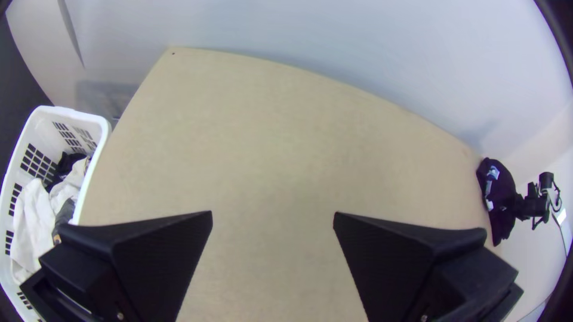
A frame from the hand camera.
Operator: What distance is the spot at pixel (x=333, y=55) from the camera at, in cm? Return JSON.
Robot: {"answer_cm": 39}
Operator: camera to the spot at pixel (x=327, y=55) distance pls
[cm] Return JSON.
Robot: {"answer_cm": 39}
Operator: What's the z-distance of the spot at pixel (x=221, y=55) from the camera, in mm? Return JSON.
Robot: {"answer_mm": 391}
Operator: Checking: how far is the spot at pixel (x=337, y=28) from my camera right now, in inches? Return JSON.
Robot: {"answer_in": 13}
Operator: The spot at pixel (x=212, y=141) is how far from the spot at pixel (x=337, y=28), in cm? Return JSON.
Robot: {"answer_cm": 32}
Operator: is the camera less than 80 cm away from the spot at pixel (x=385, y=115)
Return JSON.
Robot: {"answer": true}
